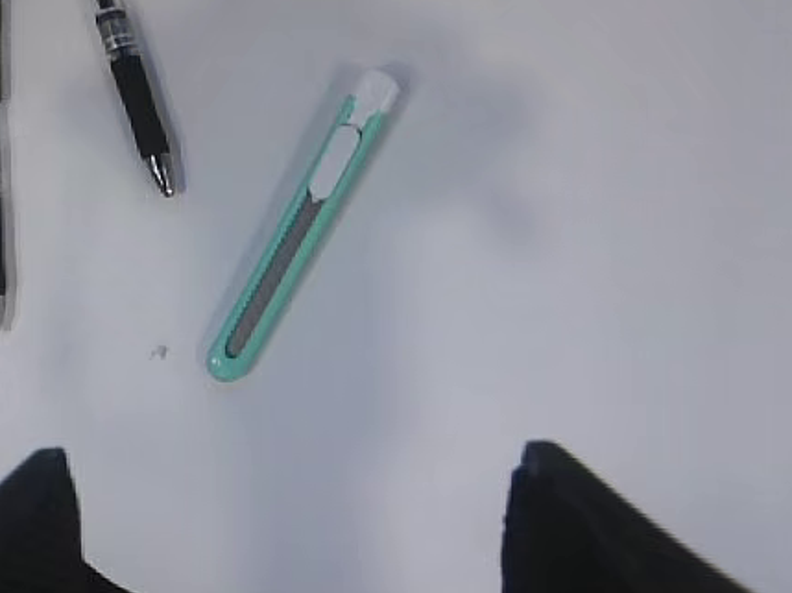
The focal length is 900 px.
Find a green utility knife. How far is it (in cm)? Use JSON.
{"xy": [311, 215], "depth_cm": 33.1}
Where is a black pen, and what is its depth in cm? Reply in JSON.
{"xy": [120, 52], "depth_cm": 34.0}
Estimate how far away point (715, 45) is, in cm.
31.8
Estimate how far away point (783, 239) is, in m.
0.317
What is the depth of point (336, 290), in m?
0.341
